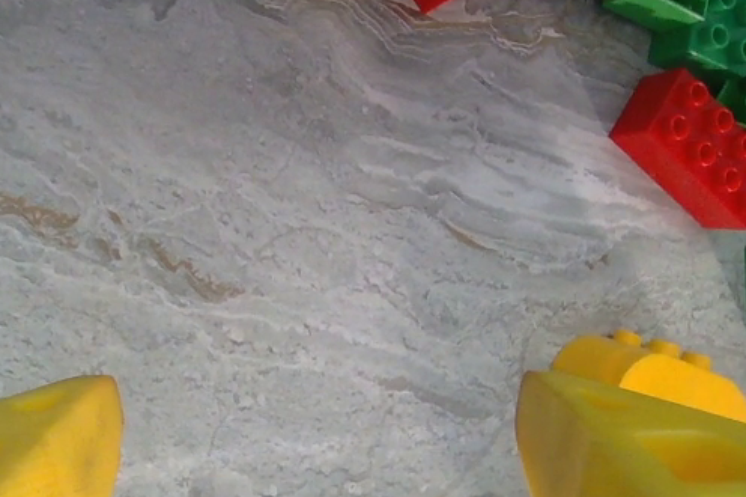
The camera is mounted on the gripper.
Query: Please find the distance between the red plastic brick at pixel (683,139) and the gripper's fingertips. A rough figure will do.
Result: Approximately 193 mm
